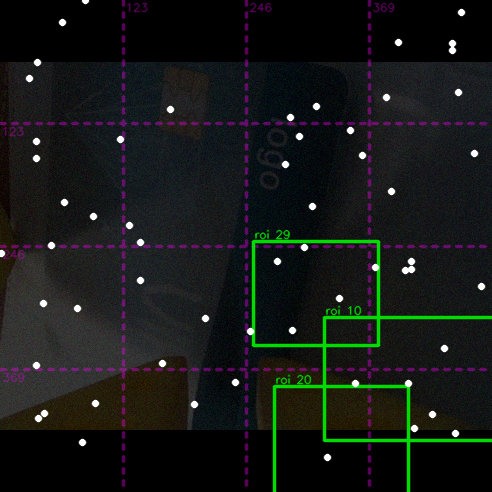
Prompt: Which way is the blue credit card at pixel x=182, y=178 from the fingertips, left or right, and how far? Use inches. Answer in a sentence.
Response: With respect to the gripper tips, the lateral displacement of the blue credit card at pixel x=182, y=178 is 0.3 inches to the left.

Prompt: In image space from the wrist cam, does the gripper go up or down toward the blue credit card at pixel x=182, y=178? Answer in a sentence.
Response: To line up on the blue credit card at pixel x=182, y=178, the camera view shows the gripper should go up.

